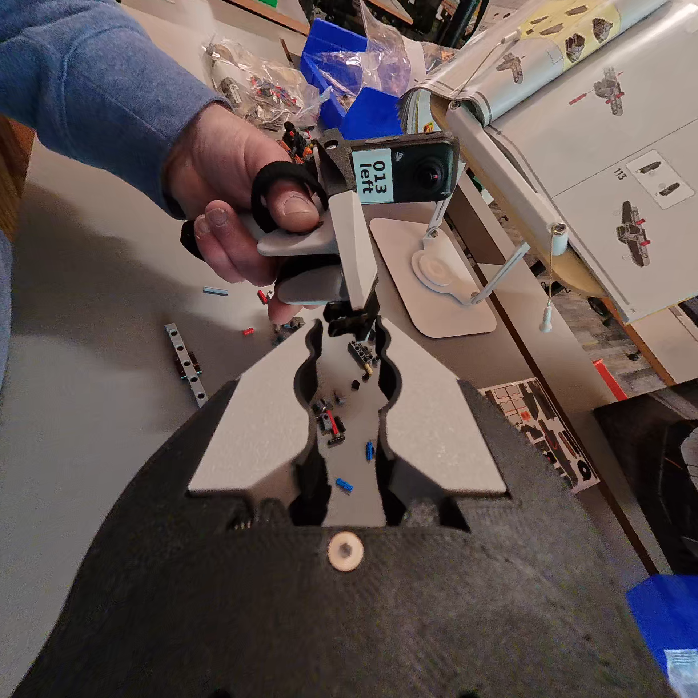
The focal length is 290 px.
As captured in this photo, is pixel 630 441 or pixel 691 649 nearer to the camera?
pixel 691 649

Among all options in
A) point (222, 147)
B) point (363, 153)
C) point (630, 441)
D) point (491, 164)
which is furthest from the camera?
point (630, 441)

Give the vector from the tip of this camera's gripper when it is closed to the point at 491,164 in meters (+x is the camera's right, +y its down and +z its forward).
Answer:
(0.146, -0.175, 0.150)

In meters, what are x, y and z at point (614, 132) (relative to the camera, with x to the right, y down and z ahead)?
(0.247, -0.201, 0.272)

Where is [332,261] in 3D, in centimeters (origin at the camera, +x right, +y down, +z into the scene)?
(-1.1, -5.8, 19.3)

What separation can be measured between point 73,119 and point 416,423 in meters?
0.287

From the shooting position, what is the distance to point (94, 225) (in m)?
0.288

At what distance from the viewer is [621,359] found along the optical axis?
8.511 ft

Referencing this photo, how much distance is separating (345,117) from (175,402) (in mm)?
522

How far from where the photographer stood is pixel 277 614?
4.2 cm

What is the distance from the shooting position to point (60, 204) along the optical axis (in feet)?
0.935

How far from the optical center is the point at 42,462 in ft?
0.639

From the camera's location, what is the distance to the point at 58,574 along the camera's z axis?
17.4cm

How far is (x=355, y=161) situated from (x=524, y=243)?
210 mm

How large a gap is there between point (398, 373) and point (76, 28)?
284 mm

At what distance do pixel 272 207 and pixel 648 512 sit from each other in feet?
1.865

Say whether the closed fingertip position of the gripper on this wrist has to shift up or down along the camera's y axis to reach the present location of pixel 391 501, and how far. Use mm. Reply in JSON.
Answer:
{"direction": "down", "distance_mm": 155}

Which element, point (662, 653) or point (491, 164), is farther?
point (491, 164)

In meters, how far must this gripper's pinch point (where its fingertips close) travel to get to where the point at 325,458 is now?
0.163

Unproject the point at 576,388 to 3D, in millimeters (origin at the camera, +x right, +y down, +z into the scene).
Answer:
(363, 63, 467)

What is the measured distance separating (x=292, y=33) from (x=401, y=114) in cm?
158.7

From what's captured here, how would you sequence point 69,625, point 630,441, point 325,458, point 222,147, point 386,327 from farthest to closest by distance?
point 630,441, point 325,458, point 222,147, point 386,327, point 69,625

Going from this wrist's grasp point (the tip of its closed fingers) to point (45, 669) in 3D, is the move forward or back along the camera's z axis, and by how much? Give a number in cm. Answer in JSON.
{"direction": "back", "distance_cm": 11.2}

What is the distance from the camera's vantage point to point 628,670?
0.133 feet

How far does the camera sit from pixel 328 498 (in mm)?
251

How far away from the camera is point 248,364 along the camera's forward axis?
28.1cm

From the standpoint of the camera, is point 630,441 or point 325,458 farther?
point 630,441
